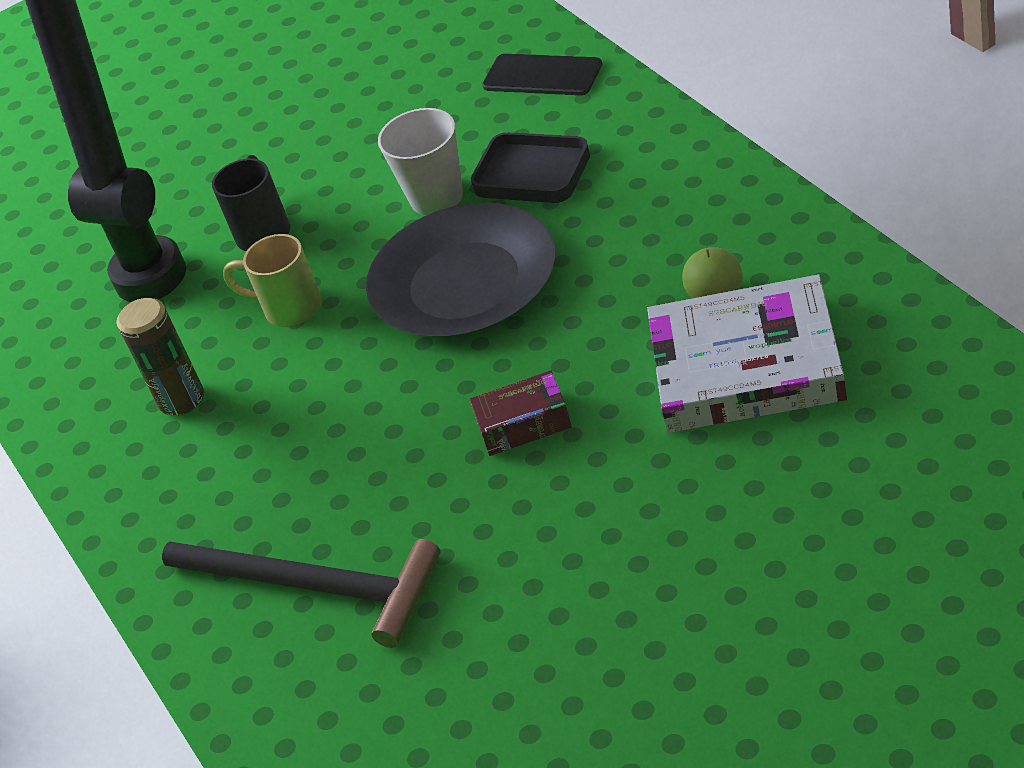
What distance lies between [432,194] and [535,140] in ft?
0.505

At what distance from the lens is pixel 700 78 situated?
3.634m

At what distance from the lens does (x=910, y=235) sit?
10.509 feet

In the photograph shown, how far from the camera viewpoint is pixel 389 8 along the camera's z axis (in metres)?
2.519

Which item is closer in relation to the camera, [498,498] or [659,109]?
[498,498]

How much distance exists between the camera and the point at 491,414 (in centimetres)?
189.5

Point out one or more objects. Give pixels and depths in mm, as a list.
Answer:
- hammer [323,579]: 1807 mm
- box [745,354]: 1874 mm

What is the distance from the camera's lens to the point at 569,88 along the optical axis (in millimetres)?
2294

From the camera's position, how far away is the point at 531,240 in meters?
2.101

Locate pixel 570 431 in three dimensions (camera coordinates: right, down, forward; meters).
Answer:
(0.059, 0.048, 1.905)

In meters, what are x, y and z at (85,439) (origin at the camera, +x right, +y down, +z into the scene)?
(-0.465, 0.061, 2.054)

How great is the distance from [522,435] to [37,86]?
1050 mm

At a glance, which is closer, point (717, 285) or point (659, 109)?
point (717, 285)

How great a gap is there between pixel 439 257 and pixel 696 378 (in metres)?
0.400

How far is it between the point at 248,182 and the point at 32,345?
315mm

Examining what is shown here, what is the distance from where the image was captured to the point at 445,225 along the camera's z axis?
2.151m

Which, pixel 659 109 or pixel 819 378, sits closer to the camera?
pixel 819 378

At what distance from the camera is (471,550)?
1.823m
